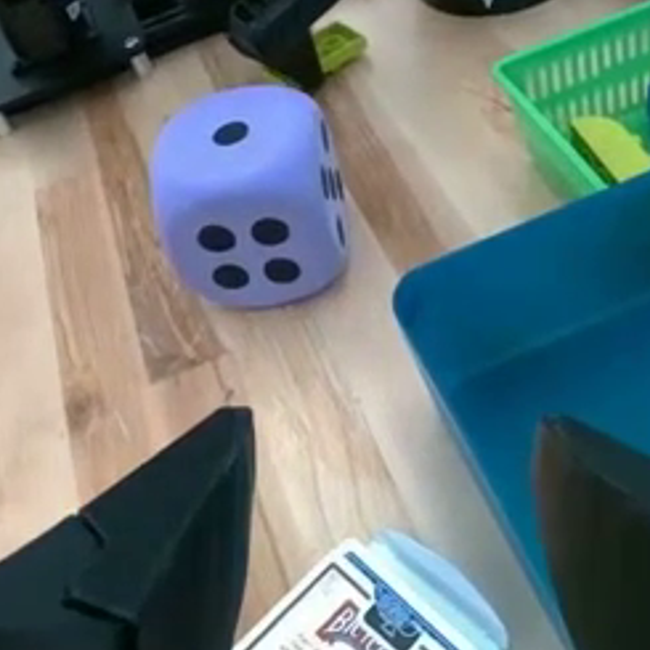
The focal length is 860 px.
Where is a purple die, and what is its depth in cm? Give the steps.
Location: (245, 176)
Endpoints: (231, 92), (266, 307)
Span in the image = √((266 - 231)² + (307 - 92)²) = 218 px
True span ≈ 10.4 cm
Depth = focal length · true span / span in the image = 860 · 10.4 / 218 = 41.0 cm
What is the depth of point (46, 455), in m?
0.402
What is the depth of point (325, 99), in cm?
53.5
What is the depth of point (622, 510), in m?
0.080
